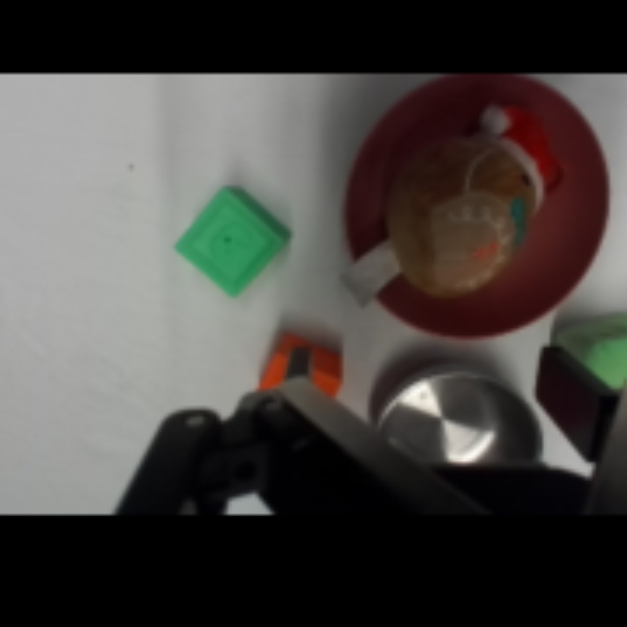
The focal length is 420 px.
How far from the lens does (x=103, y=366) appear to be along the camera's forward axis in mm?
381

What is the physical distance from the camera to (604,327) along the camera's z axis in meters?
0.321

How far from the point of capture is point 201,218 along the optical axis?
0.975 feet

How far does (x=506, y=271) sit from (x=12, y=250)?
1.313ft

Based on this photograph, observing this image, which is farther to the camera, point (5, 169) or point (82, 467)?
point (82, 467)

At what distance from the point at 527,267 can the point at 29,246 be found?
1.310ft

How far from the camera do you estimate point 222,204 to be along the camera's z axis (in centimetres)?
29.5

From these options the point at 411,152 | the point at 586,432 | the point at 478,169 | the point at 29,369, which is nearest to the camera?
the point at 586,432

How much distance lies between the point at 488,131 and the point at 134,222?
0.277m

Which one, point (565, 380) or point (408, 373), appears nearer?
point (565, 380)

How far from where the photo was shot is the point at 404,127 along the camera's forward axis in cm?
30.6

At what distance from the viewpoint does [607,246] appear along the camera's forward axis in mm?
330

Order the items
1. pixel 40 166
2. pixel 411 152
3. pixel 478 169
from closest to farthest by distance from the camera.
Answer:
pixel 478 169, pixel 411 152, pixel 40 166

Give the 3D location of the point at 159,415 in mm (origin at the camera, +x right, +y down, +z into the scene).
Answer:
(-136, 90, 390)

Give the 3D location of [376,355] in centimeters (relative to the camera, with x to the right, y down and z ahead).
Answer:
(5.5, 3.6, 36.5)

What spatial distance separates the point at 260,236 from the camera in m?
0.300

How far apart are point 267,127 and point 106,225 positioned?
152mm

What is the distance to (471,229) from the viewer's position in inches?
9.89

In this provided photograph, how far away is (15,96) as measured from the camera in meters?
0.331

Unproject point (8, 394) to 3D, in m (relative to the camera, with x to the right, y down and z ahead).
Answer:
(-0.266, 0.070, 0.393)

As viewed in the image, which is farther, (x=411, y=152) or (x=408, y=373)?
(x=408, y=373)

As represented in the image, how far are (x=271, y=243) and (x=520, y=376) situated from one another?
244mm

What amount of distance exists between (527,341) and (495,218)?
0.152m
